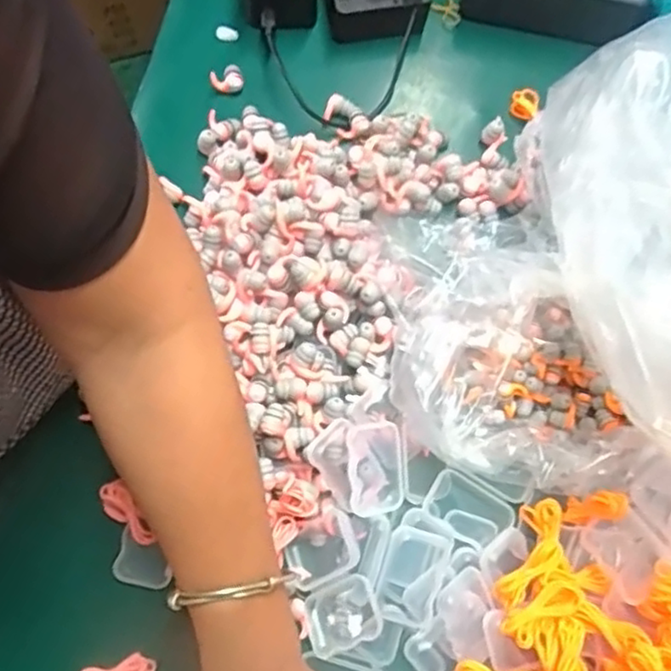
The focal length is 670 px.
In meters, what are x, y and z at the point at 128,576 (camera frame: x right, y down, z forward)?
(-0.129, 0.151, 0.413)

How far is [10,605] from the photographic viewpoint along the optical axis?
41.8 centimetres

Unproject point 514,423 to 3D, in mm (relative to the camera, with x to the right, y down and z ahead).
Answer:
(114, 56, 428)

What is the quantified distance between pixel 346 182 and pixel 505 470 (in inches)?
8.59

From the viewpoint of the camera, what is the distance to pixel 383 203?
0.476 metres

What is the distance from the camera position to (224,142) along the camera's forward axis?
0.483m

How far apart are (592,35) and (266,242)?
293mm

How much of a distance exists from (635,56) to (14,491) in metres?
0.453

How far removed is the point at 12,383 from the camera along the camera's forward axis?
1.161 ft

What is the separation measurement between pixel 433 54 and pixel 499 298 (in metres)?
0.221

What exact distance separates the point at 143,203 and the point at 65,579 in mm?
284

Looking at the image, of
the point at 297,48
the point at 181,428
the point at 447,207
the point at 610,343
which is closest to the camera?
the point at 181,428

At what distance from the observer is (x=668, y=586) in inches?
13.55

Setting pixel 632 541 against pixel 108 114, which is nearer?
pixel 108 114

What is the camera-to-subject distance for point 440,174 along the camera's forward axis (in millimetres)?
475

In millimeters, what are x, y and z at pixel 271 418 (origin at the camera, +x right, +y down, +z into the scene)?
(-38, 50, 395)

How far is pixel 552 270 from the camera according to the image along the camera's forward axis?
40.2 centimetres

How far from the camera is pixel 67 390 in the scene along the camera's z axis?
43.6 centimetres

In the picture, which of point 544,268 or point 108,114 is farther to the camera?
point 544,268

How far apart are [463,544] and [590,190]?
22.1 centimetres

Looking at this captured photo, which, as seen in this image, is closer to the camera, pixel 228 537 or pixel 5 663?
pixel 228 537

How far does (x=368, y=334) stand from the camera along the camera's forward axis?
1.410 ft

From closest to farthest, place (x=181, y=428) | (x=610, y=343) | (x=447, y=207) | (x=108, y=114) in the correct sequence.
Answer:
(x=108, y=114), (x=181, y=428), (x=610, y=343), (x=447, y=207)
